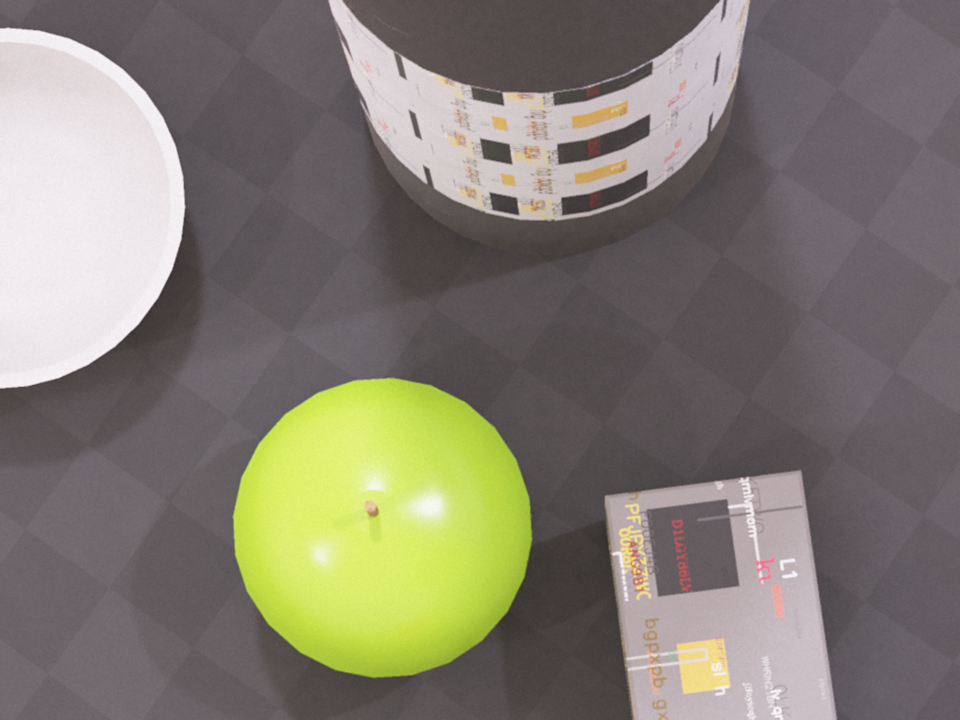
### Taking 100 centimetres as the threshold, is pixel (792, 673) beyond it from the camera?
no

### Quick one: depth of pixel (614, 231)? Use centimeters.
75.3

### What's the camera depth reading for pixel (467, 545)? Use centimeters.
70.1

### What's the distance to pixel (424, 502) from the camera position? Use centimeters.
69.8

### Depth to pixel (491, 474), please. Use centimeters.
70.8

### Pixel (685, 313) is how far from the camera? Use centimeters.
76.2

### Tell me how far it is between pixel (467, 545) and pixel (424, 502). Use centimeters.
1.3

